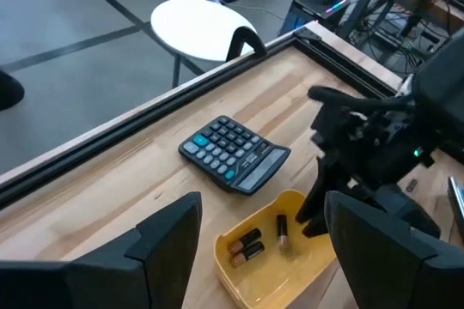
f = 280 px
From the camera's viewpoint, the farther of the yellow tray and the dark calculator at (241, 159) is the dark calculator.
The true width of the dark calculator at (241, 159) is 144 millimeters.
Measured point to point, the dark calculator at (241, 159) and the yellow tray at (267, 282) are 179 millimeters apart.
